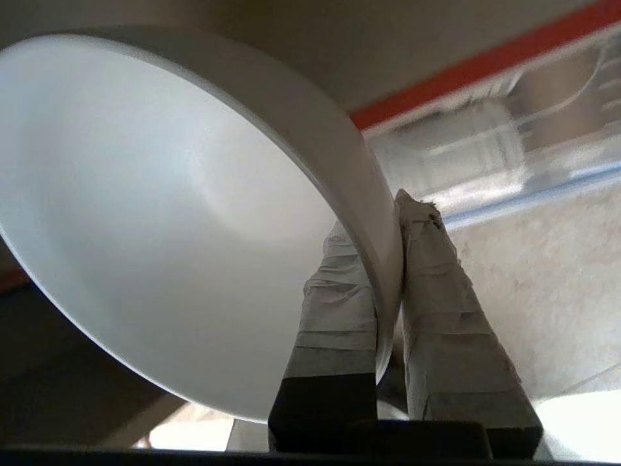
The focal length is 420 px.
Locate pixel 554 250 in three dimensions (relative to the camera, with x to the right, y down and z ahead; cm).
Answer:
(34.3, 2.4, 55.0)

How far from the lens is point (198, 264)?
205mm

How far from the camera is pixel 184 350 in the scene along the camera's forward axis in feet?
0.654

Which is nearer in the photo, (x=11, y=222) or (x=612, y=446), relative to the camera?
(x=11, y=222)

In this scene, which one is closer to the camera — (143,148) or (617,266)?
(143,148)

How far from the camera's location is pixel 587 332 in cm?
55.5

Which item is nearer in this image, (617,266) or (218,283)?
(218,283)

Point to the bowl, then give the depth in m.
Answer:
(148, 213), 0.196 m

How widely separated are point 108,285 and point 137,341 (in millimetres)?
28

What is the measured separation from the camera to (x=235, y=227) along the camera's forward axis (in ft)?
0.675

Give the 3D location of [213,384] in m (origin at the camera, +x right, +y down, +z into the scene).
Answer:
(-0.043, 0.068, 0.192)

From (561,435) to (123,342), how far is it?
68.5 centimetres

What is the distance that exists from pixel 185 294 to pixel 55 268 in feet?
0.176

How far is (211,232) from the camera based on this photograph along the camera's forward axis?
206 mm

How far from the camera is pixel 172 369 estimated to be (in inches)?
7.71

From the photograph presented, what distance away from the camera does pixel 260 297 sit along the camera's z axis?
204 millimetres

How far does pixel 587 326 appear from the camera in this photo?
1.812 ft

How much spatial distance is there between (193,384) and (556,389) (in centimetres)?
61.1
